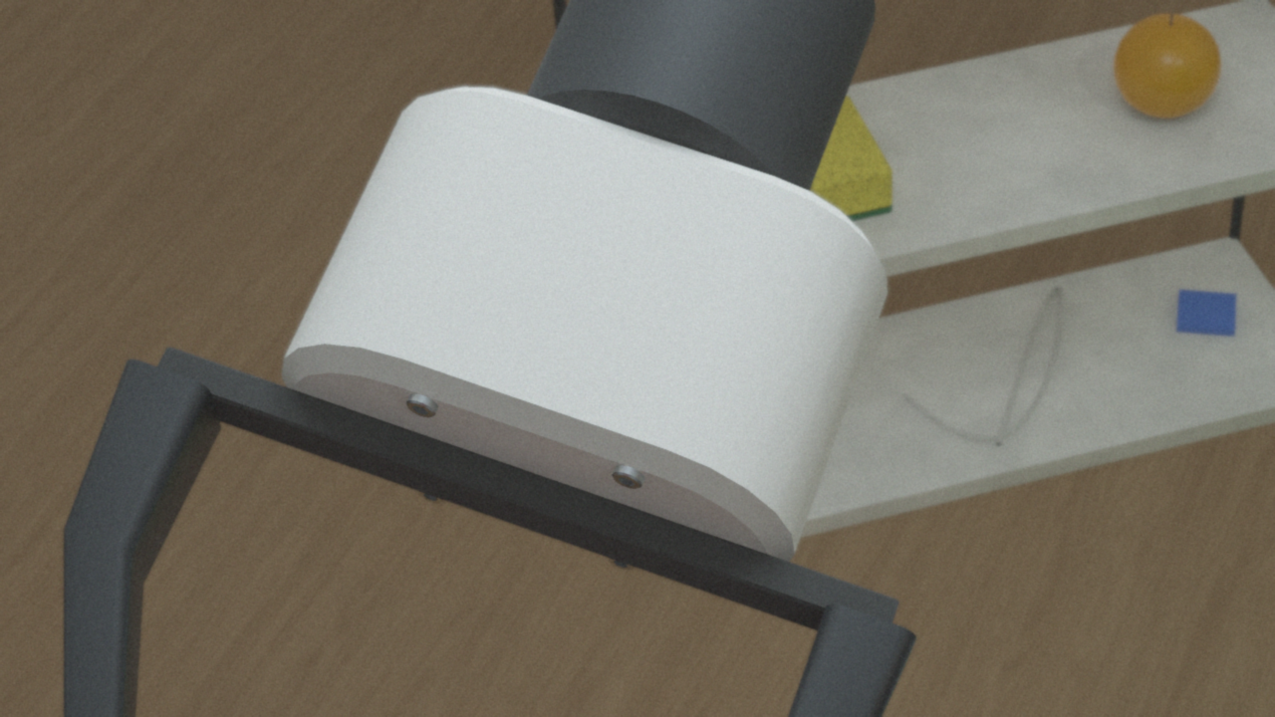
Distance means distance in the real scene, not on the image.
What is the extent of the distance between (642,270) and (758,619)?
4.704ft

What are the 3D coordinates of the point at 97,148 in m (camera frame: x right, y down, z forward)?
(-0.521, -0.202, 2.299)

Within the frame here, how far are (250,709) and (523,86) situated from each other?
2.594 ft

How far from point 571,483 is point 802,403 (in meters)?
0.04

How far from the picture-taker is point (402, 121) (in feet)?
1.31

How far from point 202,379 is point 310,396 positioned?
0.02 metres

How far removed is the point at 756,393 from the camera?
0.37 m

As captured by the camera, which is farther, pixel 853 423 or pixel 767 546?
pixel 853 423

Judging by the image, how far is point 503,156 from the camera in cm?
38.3

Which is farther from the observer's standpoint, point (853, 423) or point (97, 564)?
point (853, 423)

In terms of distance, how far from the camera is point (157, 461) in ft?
1.22

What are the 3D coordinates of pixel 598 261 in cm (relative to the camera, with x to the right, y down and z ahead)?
(-0.6, -1.5, 37.5)

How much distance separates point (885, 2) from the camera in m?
2.39

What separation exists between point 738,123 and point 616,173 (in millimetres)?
22

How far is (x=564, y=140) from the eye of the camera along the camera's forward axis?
384mm

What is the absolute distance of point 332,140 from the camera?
2.28m

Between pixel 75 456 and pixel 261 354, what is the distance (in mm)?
184

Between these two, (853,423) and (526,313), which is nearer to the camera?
(526,313)

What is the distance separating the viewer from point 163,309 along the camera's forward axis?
211.1cm

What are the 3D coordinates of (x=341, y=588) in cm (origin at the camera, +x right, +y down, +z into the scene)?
(-22.9, 17.8, 184.5)

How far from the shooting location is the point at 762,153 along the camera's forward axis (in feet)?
1.28
